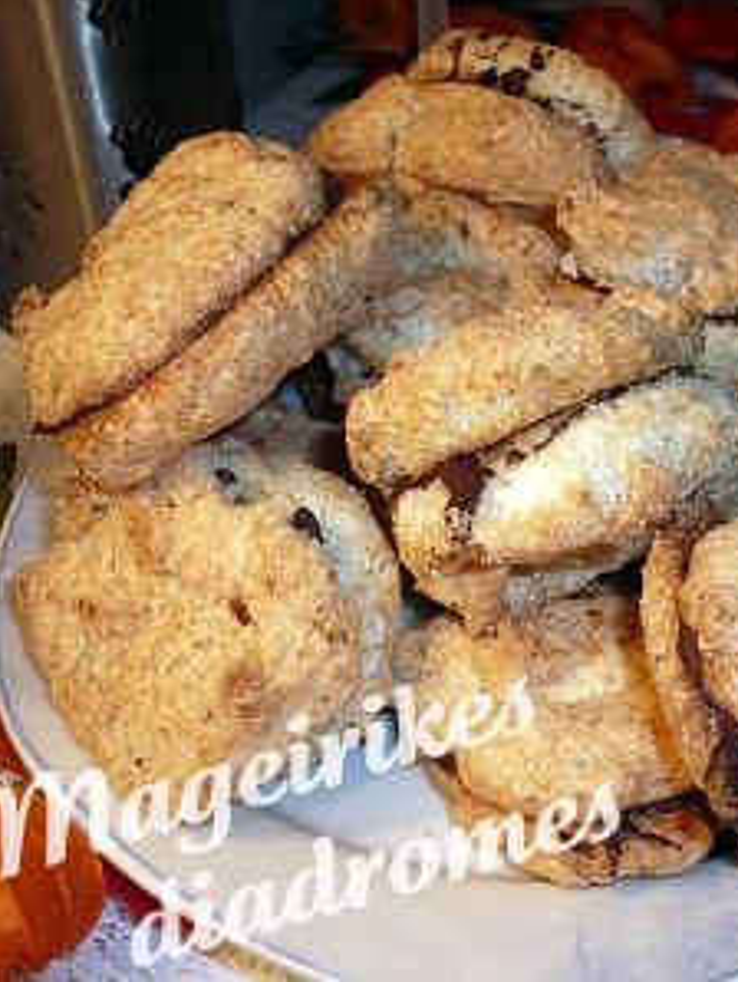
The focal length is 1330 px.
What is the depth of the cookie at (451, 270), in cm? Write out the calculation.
Opposite edges: (342, 339), (548, 231)
True size ~ 5.1 cm
Size in the image = sqrt((548 - 342)**2 + (339 - 231)**2) = 233 px
Depth = focal length * true size / size in the image = 1330 * 5.1 / 233 = 29.1 cm
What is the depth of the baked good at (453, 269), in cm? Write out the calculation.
Opposite edges: (343, 342), (551, 234)
True size ~ 5.2 cm
Size in the image = sqrt((551 - 343)**2 + (342 - 234)**2) = 234 px
Depth = focal length * true size / size in the image = 1330 * 5.2 / 234 = 29.6 cm
